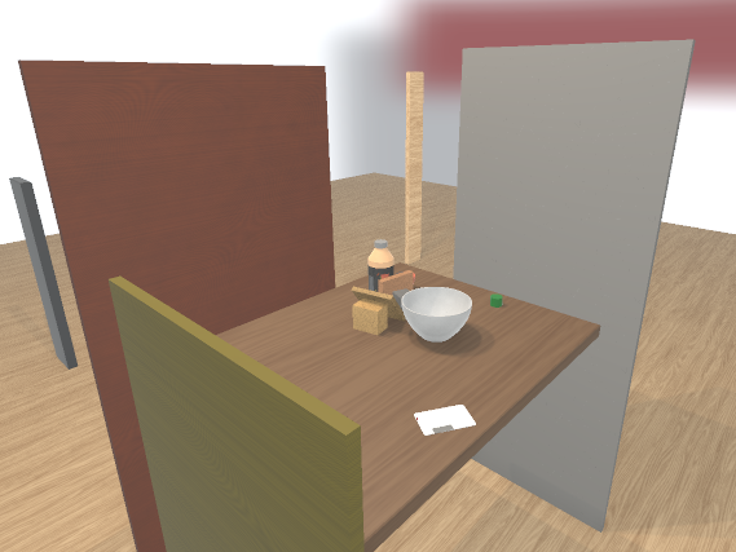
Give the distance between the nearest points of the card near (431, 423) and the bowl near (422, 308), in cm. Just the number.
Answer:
18.0
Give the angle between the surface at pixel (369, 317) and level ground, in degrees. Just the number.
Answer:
89
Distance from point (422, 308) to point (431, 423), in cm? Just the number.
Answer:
33.9
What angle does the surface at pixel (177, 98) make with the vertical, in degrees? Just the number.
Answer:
0
